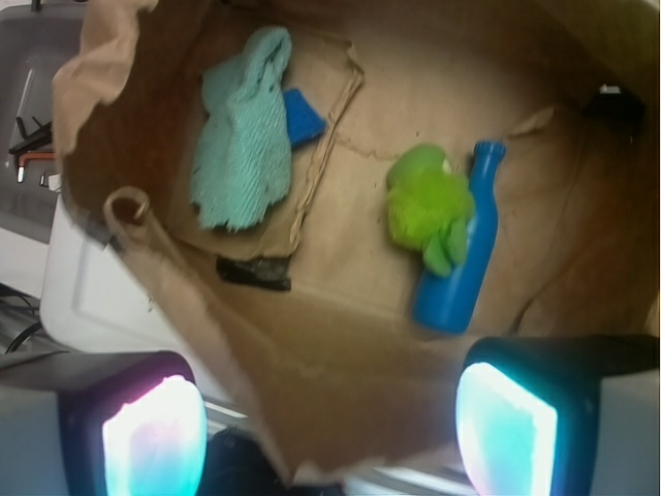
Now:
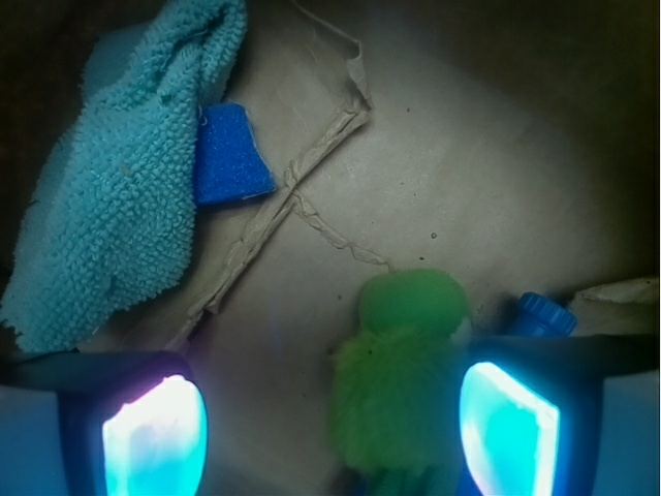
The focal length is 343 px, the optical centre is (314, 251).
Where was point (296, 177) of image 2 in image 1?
[334, 120]
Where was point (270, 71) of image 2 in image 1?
[302, 69]
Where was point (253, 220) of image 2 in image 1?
[316, 152]
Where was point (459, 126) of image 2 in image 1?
[413, 69]
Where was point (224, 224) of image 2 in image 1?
[299, 161]
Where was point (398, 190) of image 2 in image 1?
[390, 114]
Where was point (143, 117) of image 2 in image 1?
[262, 100]
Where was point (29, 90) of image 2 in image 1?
[164, 113]
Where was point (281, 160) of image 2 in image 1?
[323, 113]
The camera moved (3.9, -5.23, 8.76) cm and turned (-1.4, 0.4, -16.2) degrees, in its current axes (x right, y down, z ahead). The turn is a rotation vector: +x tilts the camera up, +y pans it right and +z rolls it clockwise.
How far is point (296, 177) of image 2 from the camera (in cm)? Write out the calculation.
In image 1: (334, 120)
Lens distortion: small
Corrected for the turn = (334, 120) rotated by (1.4, -0.4, 16.2) degrees = (369, 121)
Parallax in x = 369 - 296 = 73 px
Pixels from centre = 369 - 314 = 55 px
Depth = (focal length * move right - pixels from centre * move ahead) / parallax = (343 * 3.9 - 55 * 8.76) / 73 = (1337.7 - 481.8) / 73 = 855.9 / 73 = 11.7 cm
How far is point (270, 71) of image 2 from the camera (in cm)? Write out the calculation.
In image 1: (302, 69)
Lens distortion: small
Corrected for the turn = (302, 69) rotated by (1.4, -0.4, 16.2) degrees = (353, 62)
Parallax in x = 353 - 270 = 83 px
Pixels from centre = 353 - 314 = 39 px
Depth = (focal length * move right - pixels from centre * move ahead) / parallax = (343 * 3.9 - 39 * 8.76) / 83 = (1337.7 - 341.64) / 83 = 996.06 / 83 = 12.0 cm
